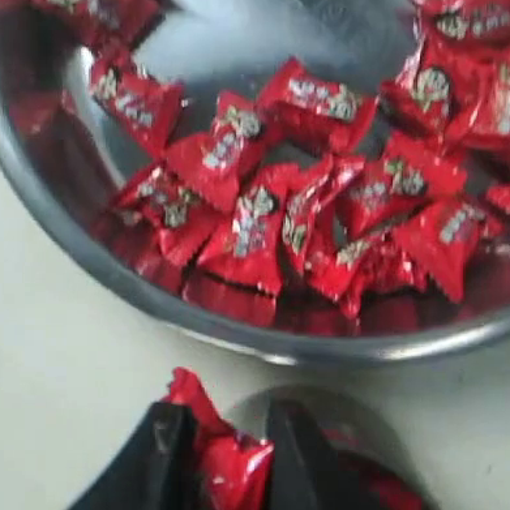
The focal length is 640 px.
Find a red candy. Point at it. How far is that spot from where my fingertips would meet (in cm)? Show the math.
Where the fingertips would meet: pixel (228, 446), depth ≈ 12.0 cm
Red candy: pixel (325, 118), depth ≈ 20.3 cm
Forward = object depth − fingertip depth = 20.3 − 12.0 = 8.3 cm
Right of the fingertips ≈ 3.0 cm
Down from the fingertips ≈ -8.2 cm
Straight-line distance = √(forward² + right² + down²) = √(8.3² + 3.0² + (-8.2)²) = 12.0 cm
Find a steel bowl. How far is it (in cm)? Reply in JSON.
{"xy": [221, 39], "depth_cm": 22.5}
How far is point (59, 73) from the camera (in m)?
0.215
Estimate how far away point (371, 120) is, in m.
0.221
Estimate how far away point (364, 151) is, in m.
0.215
